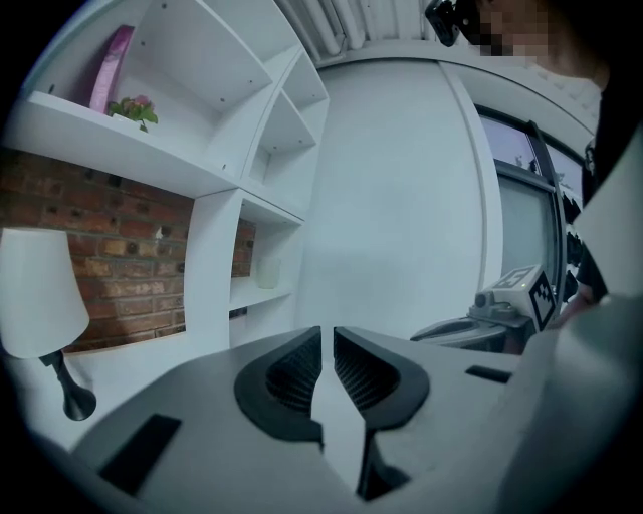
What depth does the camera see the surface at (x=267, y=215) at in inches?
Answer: Around 17.0 inches.
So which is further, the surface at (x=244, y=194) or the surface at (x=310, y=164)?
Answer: The surface at (x=310, y=164).
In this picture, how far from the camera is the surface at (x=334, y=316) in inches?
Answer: Around 25.5 inches.
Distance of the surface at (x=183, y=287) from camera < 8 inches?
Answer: Nope.
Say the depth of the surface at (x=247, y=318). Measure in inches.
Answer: Around 23.4 inches.
